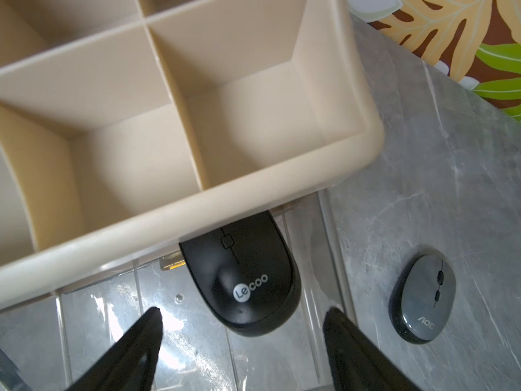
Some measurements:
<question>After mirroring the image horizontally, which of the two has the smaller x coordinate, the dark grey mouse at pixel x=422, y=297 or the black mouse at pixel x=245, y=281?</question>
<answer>the dark grey mouse</answer>
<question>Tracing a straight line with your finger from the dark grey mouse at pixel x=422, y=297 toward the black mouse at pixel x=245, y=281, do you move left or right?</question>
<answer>left</answer>
